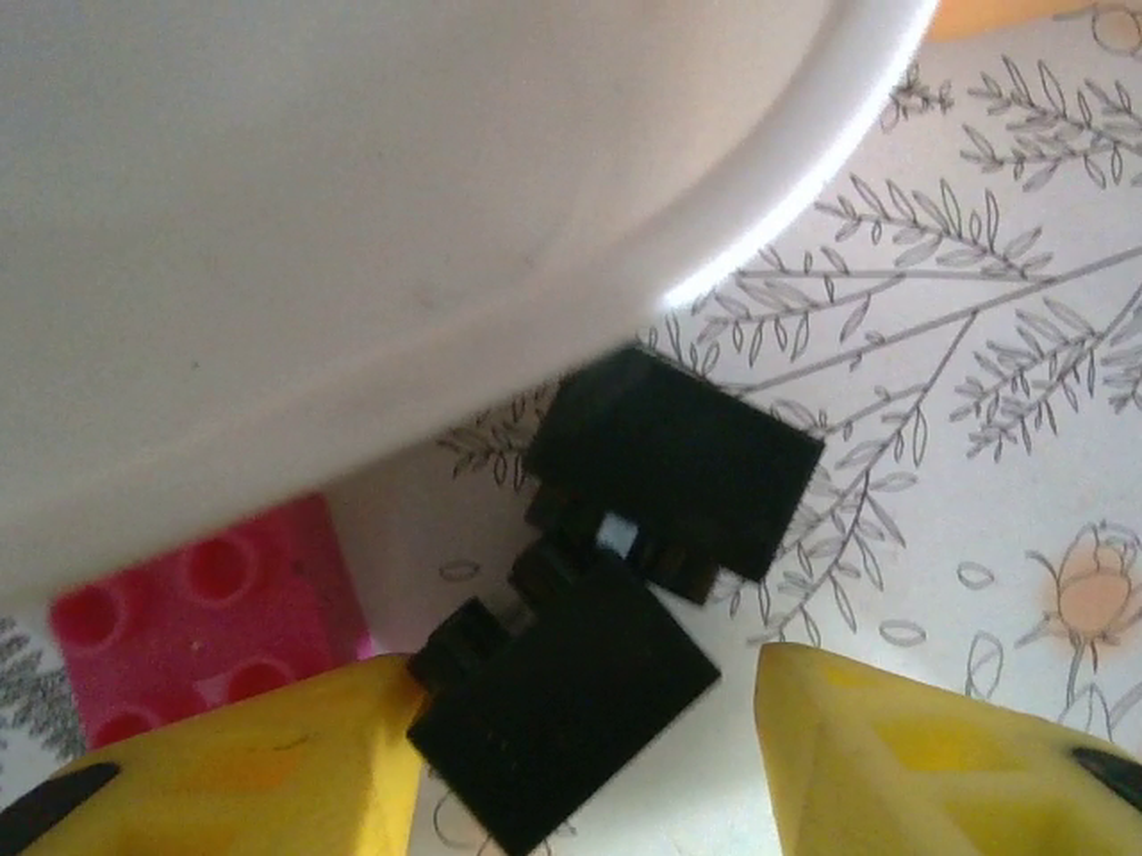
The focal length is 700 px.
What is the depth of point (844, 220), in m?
0.118
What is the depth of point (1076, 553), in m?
0.115
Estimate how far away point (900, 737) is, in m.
0.071
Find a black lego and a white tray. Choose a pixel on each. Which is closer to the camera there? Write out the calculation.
Black lego: at (568, 710), depth ≈ 8.1 cm
White tray: at (357, 214), depth ≈ 11.1 cm
Depths: 8.1 < 11.1
Closer to the camera: black lego
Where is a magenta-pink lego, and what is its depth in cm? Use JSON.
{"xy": [197, 616], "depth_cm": 8.7}
